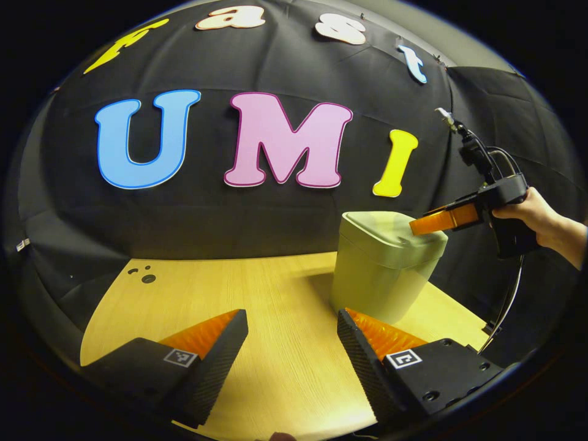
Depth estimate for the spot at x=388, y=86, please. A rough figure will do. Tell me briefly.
Roughly 0.48 m from the viewpoint.
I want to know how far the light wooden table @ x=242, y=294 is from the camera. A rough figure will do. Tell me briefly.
0.50 m or so.
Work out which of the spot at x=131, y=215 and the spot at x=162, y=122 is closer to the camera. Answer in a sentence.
It looks like the spot at x=162, y=122 is nearer.
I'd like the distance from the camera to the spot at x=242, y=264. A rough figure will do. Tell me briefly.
0.64 m.
